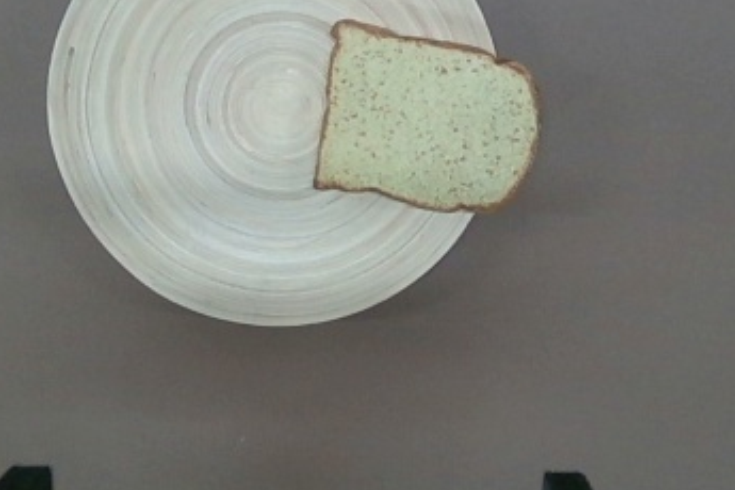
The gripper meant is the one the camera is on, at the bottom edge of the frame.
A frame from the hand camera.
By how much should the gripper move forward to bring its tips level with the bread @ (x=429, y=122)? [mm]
382
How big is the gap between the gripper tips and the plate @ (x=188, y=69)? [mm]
437
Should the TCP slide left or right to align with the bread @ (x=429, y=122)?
right
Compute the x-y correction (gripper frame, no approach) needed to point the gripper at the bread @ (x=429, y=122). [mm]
right by 59; up by 64
